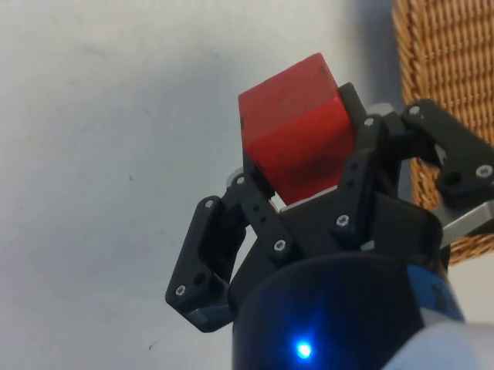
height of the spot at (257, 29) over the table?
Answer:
~0 millimetres.
